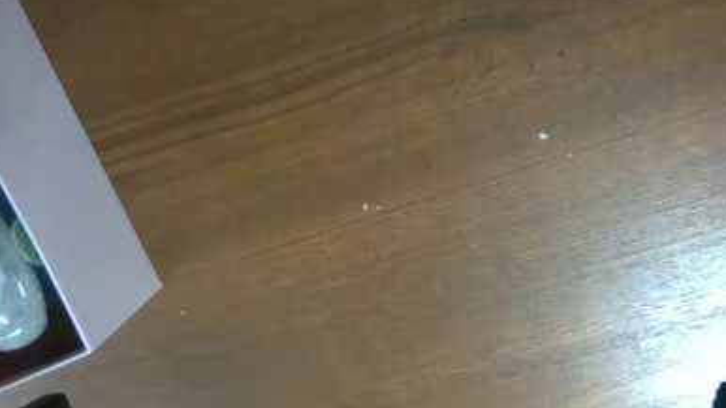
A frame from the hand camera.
Range to the point at column 561, row 403, in centimeters? Roughly is fine.
Approx. 37 cm
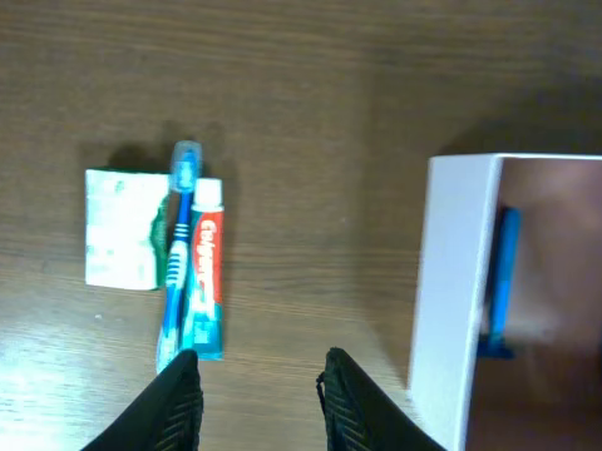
Range to the point at column 201, row 124, in centimeters? Roughly is fine.
Approx. 30 cm
